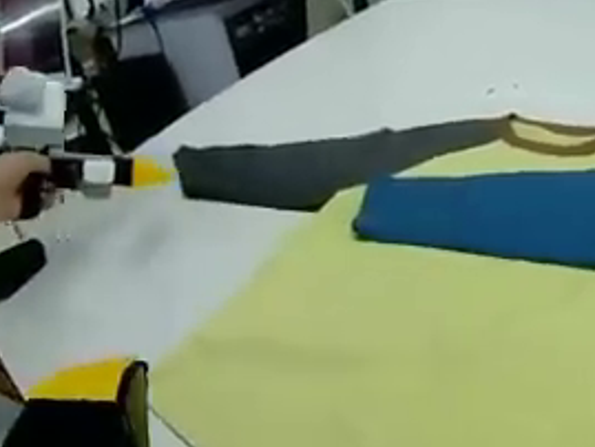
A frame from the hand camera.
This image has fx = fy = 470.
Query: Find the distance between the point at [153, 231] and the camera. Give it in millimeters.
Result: 497
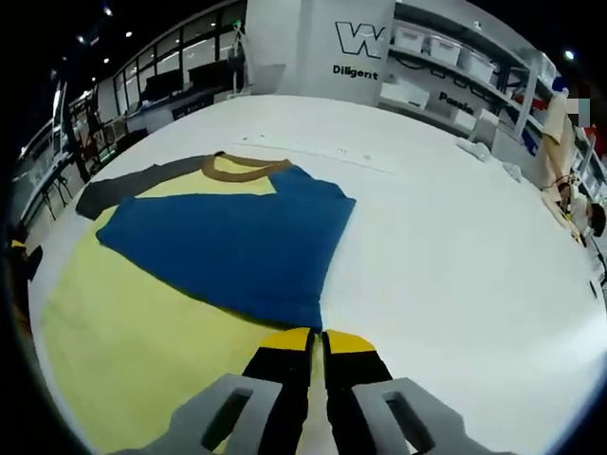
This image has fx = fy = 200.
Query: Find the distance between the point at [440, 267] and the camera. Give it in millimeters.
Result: 169
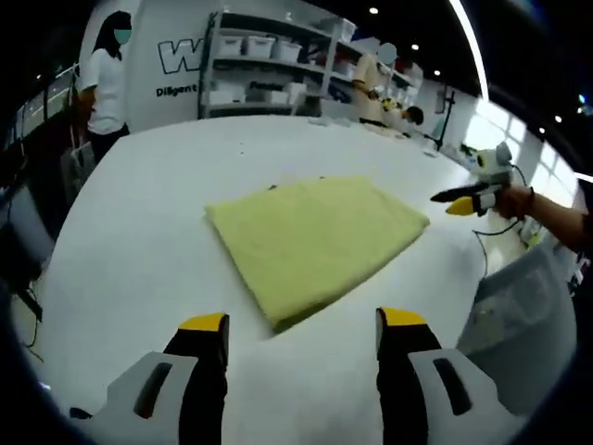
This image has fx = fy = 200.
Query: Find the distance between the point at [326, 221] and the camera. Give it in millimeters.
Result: 310
